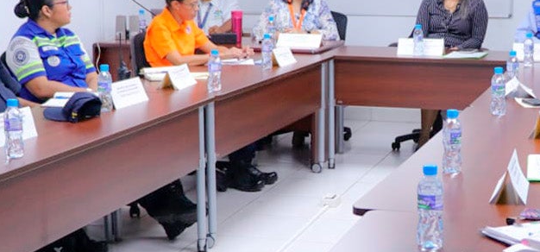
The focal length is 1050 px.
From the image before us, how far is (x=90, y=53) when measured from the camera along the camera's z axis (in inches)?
301

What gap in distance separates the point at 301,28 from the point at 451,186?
13.4ft

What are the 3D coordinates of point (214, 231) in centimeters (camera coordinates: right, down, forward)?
(-26, 51, 507)

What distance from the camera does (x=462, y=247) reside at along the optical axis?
2492mm

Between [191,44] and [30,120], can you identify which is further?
[191,44]

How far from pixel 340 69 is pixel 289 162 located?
0.71m

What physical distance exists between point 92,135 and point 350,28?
5057mm

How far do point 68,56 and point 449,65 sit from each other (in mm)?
2486

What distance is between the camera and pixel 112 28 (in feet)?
26.2

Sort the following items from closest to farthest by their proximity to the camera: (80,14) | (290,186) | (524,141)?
(524,141), (290,186), (80,14)

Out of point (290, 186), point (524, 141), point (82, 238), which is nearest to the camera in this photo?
point (524, 141)

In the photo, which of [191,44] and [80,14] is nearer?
[191,44]

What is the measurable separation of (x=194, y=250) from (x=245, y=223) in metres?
0.54

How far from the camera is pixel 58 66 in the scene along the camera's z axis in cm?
531

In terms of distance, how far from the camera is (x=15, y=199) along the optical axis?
3.53 meters

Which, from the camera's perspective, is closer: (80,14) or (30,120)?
(30,120)

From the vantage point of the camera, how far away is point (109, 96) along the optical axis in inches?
182

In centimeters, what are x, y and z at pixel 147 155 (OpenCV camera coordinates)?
(-51, 13, 453)

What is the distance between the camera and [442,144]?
390 cm

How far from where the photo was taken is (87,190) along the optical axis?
4.05 meters

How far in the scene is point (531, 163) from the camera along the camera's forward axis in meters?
3.45

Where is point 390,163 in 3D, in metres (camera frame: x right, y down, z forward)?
(0.80, 0.25, 6.93)

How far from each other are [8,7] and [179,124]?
244cm
